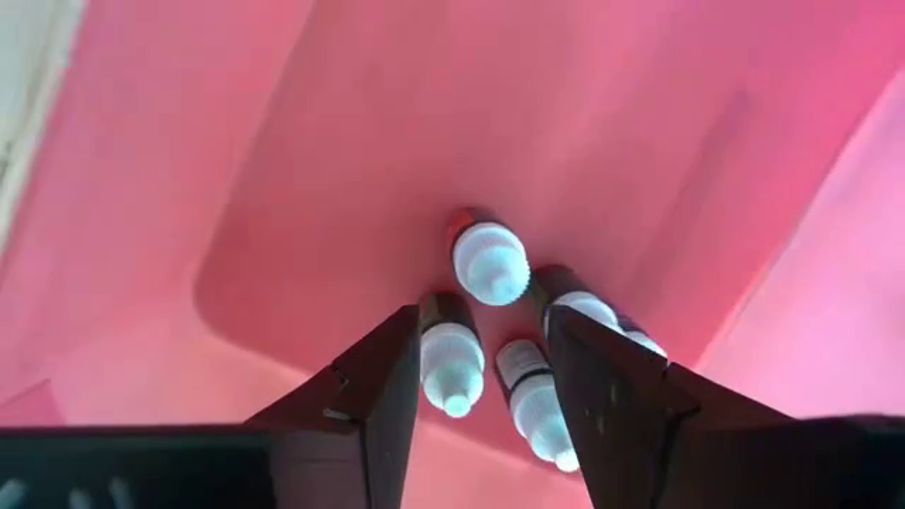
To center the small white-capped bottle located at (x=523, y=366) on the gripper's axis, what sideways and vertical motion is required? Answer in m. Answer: 0.011 m right, 0.023 m down
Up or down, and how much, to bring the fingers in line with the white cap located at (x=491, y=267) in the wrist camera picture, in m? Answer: 0.017 m up
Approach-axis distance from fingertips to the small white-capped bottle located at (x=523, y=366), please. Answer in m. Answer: roughly 0.021 m
